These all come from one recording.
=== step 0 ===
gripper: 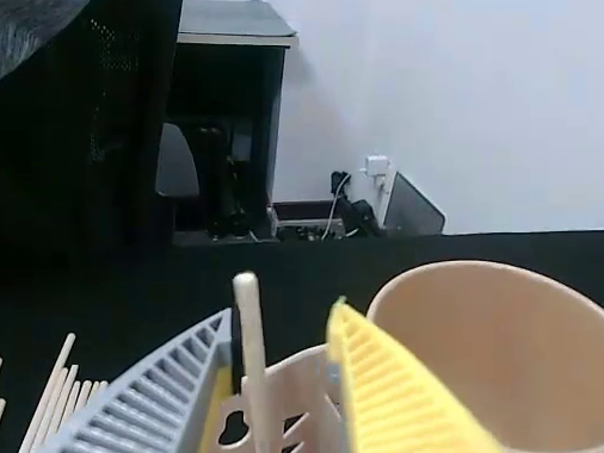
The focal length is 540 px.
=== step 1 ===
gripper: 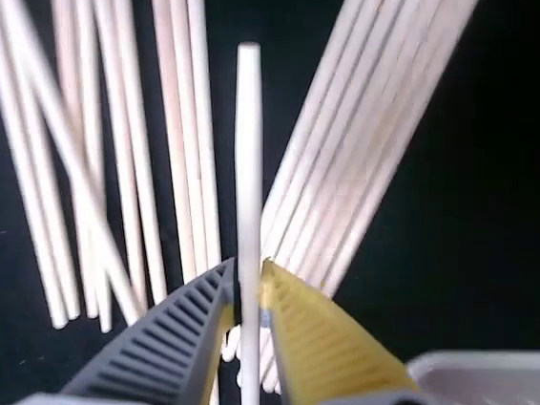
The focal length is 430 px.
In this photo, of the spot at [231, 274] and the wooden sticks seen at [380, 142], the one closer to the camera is the spot at [231, 274].
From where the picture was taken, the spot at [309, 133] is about 6.4 inches away.
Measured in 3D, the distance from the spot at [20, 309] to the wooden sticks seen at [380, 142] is 6.5 inches.
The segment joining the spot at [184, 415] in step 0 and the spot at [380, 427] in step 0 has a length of 1.3 inches.
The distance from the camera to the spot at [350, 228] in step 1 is 6.8 inches.
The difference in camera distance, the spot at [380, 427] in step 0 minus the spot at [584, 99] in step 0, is -29.8 inches.
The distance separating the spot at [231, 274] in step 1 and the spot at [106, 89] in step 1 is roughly 3.3 inches.
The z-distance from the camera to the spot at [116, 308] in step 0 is 16.9 inches.
